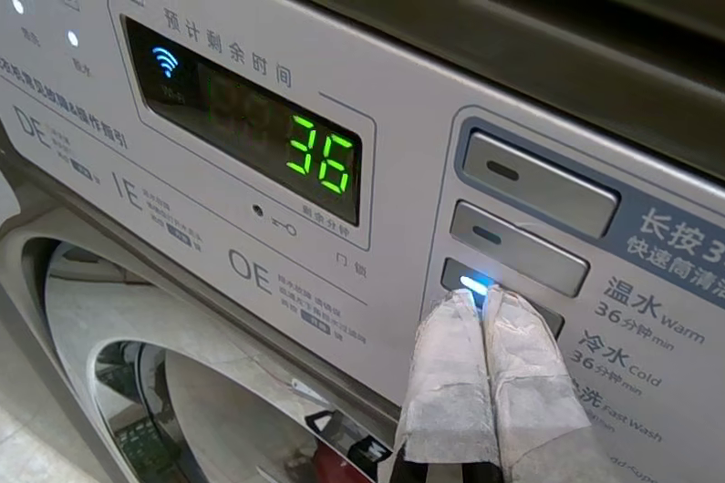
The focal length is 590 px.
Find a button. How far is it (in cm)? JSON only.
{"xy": [504, 167], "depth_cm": 10.6}
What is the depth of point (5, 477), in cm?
103.4
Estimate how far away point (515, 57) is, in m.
0.10
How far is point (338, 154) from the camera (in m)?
0.12
